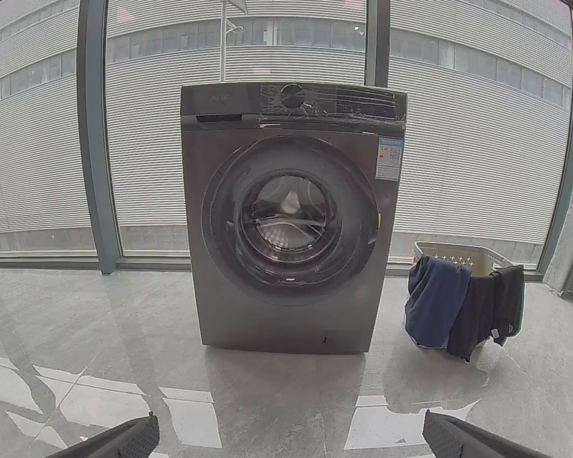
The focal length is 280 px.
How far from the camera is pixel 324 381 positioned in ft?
2.581

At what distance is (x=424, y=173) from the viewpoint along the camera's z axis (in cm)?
151.4

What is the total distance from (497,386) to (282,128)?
1.057 meters

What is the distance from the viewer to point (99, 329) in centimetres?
98.3

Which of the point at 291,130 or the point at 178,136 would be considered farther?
the point at 178,136

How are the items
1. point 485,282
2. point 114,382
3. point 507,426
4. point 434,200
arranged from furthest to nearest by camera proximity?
1. point 434,200
2. point 485,282
3. point 114,382
4. point 507,426

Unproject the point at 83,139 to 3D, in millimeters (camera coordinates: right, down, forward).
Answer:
(-1070, -516, 1298)

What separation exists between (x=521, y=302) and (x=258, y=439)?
0.990m

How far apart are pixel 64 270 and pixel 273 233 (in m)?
1.616

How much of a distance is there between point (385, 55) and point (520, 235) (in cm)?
146.2

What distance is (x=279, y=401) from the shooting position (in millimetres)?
704

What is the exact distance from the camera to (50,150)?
143.5 cm

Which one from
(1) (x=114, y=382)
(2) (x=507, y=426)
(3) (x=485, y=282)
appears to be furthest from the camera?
(3) (x=485, y=282)

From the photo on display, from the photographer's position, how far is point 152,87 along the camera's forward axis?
1375mm

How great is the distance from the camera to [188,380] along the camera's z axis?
763 mm

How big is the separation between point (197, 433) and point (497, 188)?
197.9cm

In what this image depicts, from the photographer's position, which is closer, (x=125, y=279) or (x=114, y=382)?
(x=114, y=382)

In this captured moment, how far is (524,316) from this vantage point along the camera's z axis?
114.6cm

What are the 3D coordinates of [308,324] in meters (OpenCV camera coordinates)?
(0.072, 0.303, 0.862)

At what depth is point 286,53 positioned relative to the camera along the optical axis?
1332mm

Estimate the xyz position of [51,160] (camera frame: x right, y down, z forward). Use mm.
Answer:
(-1459, -487, 1450)

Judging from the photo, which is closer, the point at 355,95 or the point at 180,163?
the point at 355,95

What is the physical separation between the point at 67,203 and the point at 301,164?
162.5 cm
